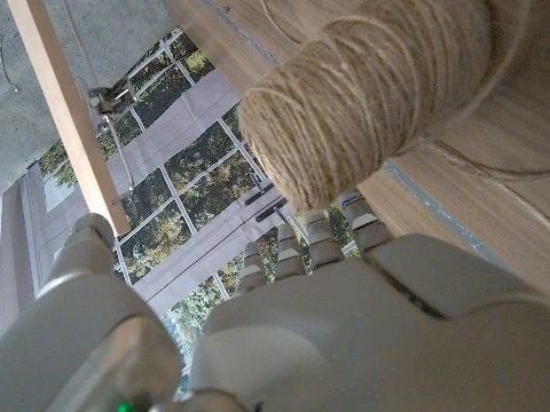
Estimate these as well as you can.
Point (339, 164) or point (295, 48): which one is farther away from the camera?
Point (295, 48).

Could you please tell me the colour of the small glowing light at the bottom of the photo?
Green

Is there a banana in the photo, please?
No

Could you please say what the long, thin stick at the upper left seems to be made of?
It seems to be made of wood.

Determine whether point (5, 251) or the twine spool at pixel (366, 97) is closer to the camera.
The twine spool at pixel (366, 97).

